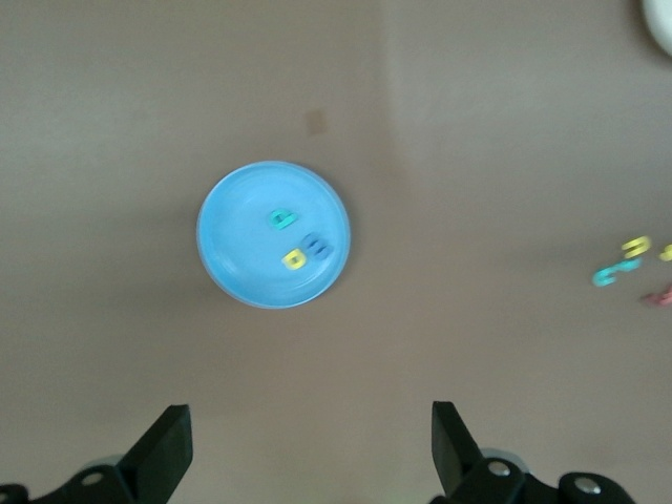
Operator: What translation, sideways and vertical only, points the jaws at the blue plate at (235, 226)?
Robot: 131 millimeters to the left, 69 millimeters up
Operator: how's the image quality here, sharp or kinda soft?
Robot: a bit soft and grainy
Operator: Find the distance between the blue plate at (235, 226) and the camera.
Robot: about 554 millimeters
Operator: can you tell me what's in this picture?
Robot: a blue plate with a few small colorful letter-shaped pieces on it sits on a plain beige-grey surface, with more colorful pieces off to the right, part of a white object in the top right corner and black gripper fingers at the bottom.
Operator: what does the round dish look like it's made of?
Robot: probably plastic
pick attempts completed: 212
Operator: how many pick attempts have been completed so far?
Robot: 212 pick attempts have been completed.
